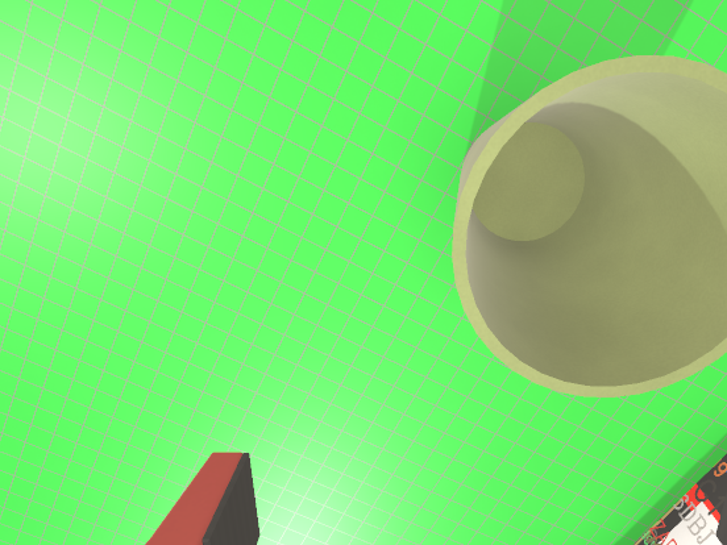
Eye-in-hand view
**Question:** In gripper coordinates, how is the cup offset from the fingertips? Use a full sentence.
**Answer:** Measured from the fingertips in the gripper frame, the cup lies 58 millimeters to the right, 24 millimeters up and 105 millimeters forward.

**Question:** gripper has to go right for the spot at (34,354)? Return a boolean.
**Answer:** false

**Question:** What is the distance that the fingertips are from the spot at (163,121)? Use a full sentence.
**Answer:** The gap from the gripper tips to the spot at (163,121) is around 194 millimeters.

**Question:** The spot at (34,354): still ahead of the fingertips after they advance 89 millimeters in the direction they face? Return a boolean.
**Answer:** true

